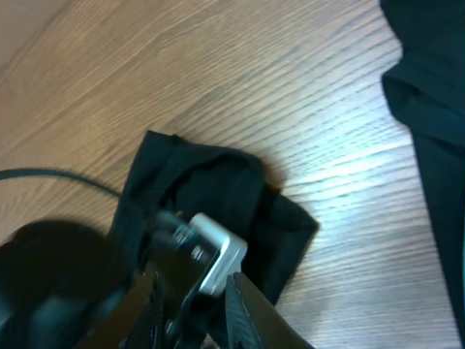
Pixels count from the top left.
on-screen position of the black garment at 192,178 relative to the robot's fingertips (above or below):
Above.
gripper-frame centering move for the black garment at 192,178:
0.2 cm to the left; 6.4 cm down.
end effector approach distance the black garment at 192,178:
21.1 cm.
